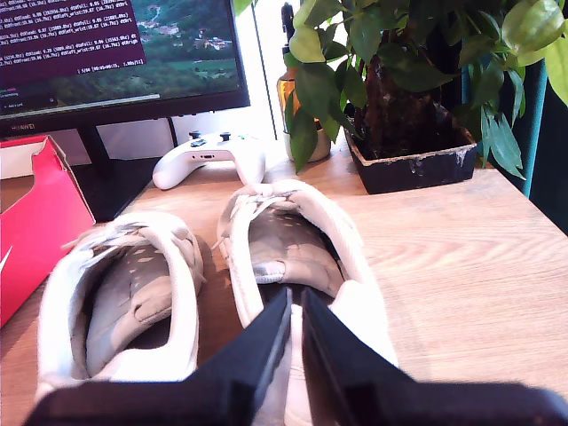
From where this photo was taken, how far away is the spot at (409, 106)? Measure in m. Estimated at 0.484 meters.
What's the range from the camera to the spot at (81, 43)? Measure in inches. Somewhere near 16.8 inches.
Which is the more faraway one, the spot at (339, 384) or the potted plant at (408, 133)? The potted plant at (408, 133) is more distant.
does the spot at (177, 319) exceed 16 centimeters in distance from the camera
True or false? true
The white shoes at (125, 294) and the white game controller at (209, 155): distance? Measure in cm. Around 28.7 centimeters.
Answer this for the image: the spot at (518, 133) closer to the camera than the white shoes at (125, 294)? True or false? false
